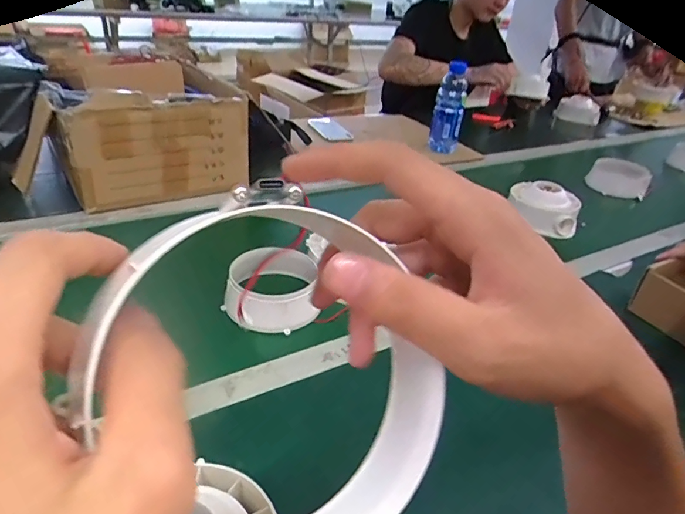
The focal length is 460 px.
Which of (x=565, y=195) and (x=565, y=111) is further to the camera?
(x=565, y=111)

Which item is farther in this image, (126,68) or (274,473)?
(126,68)

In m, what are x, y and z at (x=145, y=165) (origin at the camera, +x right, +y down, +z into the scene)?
(-0.325, -0.151, 0.762)

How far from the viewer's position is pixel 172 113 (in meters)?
0.741

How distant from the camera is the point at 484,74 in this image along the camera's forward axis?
1407 millimetres

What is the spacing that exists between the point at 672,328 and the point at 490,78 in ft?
3.362

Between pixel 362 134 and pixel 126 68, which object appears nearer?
pixel 126 68

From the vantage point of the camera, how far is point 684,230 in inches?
35.70

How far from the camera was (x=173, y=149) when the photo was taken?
0.773 meters

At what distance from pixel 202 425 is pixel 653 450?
380 mm

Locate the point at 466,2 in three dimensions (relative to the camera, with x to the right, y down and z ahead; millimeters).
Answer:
(414, -849, 1542)

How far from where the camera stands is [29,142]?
2.234 feet

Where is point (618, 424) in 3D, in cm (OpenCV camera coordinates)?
(10.4, 6.3, 17.4)

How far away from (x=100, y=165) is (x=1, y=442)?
0.727 metres

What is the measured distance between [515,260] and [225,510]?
27.4 centimetres

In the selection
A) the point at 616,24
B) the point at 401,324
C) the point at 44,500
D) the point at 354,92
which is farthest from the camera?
the point at 354,92

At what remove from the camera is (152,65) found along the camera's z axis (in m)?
0.846

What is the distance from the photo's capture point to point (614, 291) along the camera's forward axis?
746 mm

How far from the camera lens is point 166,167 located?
78.3cm

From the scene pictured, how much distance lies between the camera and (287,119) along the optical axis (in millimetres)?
1084

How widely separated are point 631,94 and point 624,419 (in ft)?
5.638

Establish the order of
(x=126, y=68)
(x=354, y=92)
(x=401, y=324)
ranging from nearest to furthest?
1. (x=401, y=324)
2. (x=126, y=68)
3. (x=354, y=92)

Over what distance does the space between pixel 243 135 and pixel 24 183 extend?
347 mm
